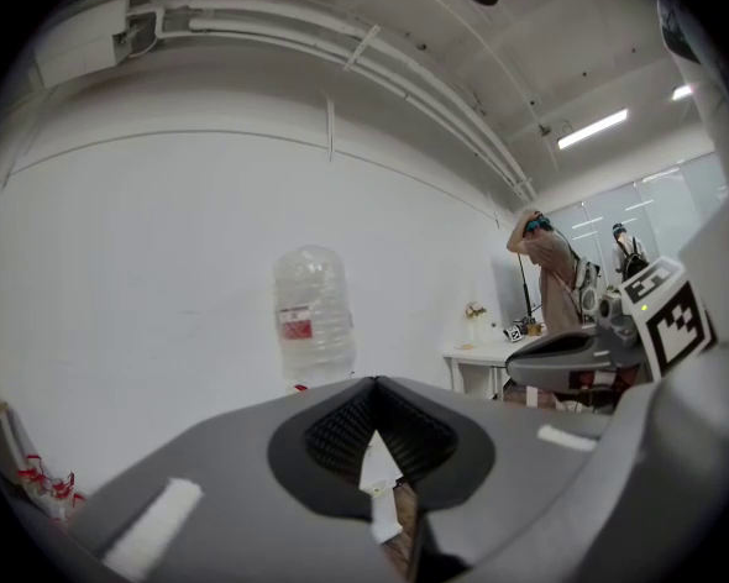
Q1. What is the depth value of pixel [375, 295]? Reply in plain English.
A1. About 96.3 cm.

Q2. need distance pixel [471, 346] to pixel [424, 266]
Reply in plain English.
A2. The distance is about 65.9 cm.

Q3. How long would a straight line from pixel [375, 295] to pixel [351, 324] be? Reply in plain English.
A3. Best guess: 33.7 cm.

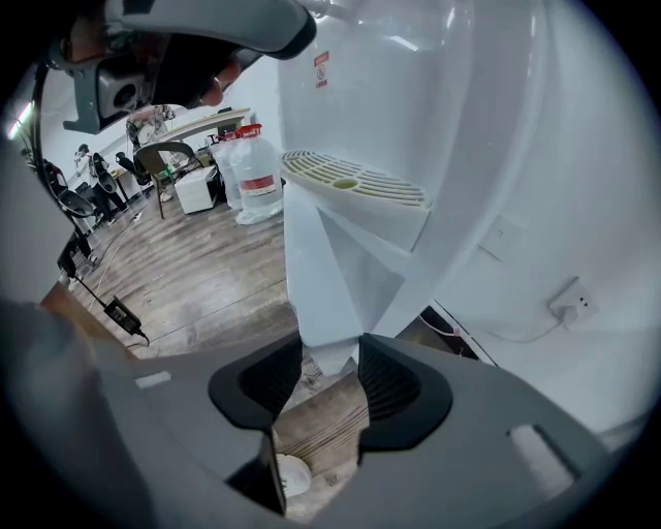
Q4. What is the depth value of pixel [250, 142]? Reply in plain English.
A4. About 61.8 cm.

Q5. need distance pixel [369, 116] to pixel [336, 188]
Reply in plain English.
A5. The distance is about 7.0 cm.

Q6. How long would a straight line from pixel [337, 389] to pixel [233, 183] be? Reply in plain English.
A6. Best guess: 116.3 cm.

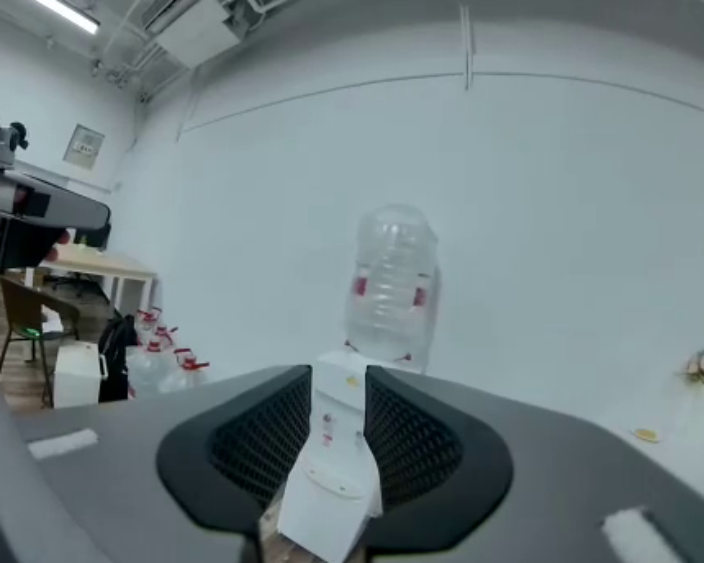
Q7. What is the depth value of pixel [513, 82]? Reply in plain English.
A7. About 77.8 cm.

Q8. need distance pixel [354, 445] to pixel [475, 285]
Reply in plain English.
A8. The distance is about 65.9 cm.

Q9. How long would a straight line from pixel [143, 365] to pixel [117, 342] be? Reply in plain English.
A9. Best guess: 38.0 cm.

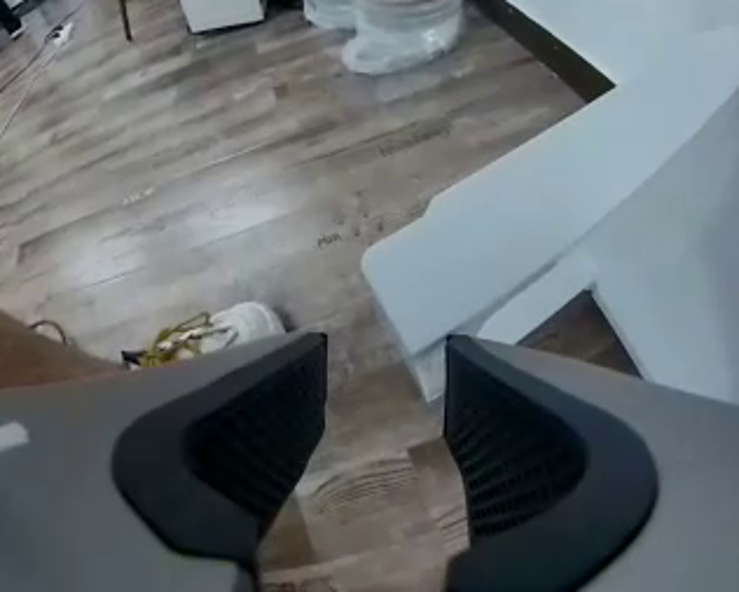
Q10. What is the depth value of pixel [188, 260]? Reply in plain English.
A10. About 58.1 cm.

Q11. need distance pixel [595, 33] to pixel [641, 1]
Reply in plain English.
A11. The distance is about 12.7 cm.

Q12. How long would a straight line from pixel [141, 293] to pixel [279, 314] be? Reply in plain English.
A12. Best guess: 26.5 cm.

